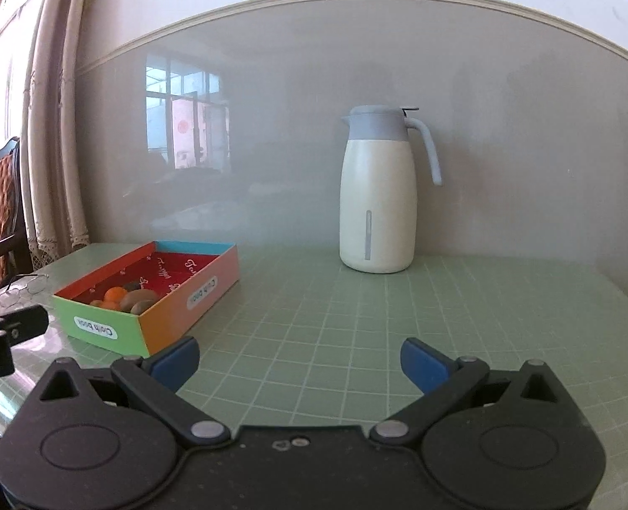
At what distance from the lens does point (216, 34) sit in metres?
0.540

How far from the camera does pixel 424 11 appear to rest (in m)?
0.446

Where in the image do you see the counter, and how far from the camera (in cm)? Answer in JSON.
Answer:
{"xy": [350, 317], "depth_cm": 36.9}

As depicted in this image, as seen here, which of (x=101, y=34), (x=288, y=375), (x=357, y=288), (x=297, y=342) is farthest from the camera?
(x=101, y=34)

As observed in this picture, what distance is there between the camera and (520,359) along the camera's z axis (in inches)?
10.34

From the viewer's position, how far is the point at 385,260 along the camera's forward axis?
1.569ft

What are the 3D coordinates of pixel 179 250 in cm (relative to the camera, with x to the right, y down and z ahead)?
(-22.6, -0.9, 49.2)

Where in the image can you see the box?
(149,296)

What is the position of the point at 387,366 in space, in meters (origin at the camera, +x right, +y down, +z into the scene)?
(0.071, 0.105, 0.278)

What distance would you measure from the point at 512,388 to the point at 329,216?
1.832ft

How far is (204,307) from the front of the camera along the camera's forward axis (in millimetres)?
374

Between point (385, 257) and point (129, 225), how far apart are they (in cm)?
65.4

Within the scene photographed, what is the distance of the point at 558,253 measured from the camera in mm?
519

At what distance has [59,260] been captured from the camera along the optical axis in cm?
57.2

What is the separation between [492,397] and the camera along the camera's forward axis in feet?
0.244

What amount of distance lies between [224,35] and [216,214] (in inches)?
16.18

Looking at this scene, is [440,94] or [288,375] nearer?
[288,375]

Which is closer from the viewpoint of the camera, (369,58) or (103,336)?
(103,336)

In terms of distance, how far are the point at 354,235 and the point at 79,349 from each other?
0.420 meters
